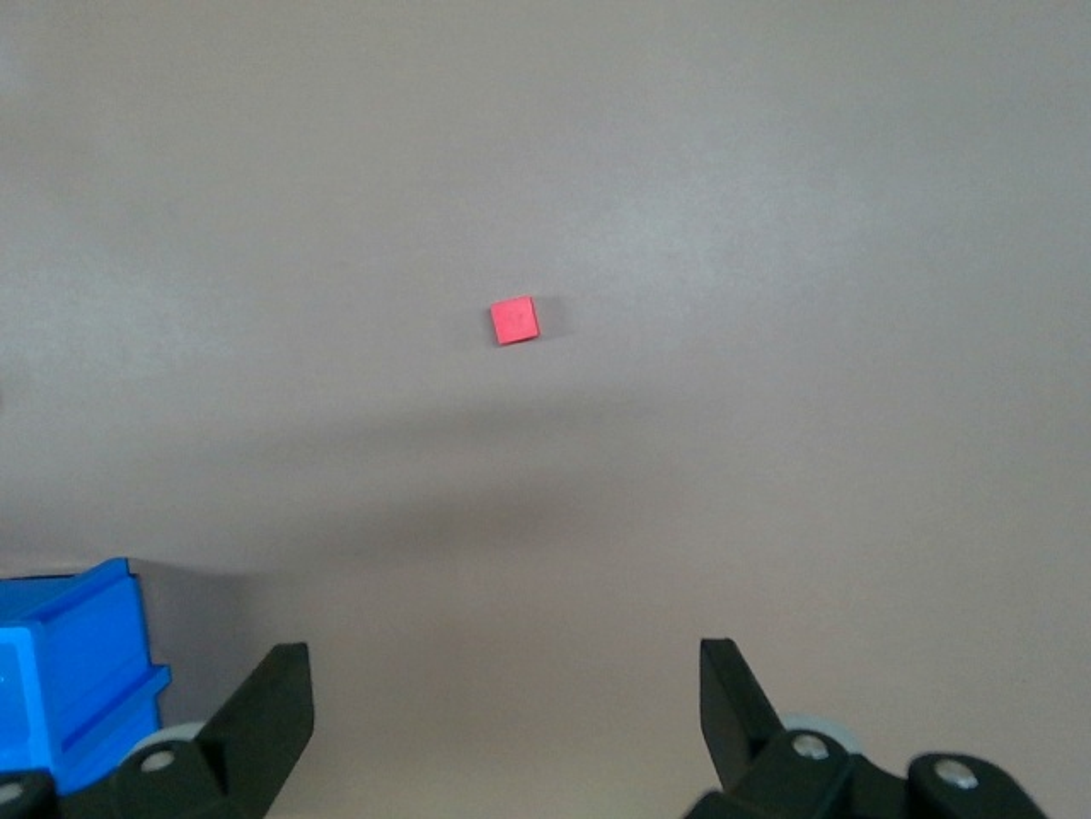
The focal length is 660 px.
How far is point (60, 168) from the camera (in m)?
0.595
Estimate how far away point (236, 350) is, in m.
0.612
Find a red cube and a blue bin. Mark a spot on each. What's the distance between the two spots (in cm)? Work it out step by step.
Red cube: pixel (513, 314), depth ≈ 56.6 cm
Blue bin: pixel (80, 683), depth ≈ 56.1 cm
Gap in the image plane ≈ 48.8 cm
Depth gap = 56.6 - 56.1 = 0.5 cm
Straight-line distance = √(gap in the image plane² + depth gap²) = √(48.8² + 0.5²) = 48.8 cm
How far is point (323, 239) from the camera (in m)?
0.592
